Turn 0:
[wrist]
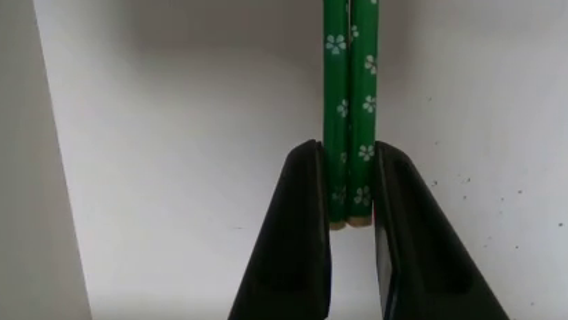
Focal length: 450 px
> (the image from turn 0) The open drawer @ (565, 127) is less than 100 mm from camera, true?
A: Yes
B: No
B
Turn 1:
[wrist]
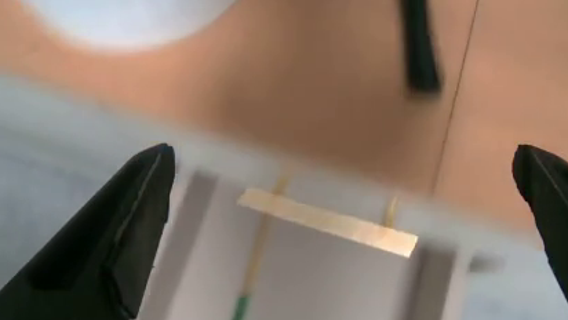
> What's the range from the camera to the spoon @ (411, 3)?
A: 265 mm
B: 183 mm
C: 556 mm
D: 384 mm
A
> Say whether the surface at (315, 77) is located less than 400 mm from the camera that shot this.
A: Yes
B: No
A
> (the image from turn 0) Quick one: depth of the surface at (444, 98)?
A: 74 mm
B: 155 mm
B
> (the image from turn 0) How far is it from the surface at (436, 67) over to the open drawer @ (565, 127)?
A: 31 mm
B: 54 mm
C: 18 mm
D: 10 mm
B
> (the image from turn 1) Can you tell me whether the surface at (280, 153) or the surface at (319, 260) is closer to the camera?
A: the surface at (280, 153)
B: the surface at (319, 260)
A
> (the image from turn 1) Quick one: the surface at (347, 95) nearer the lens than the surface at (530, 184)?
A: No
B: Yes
A
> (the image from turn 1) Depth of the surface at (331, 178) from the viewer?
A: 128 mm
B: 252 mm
B
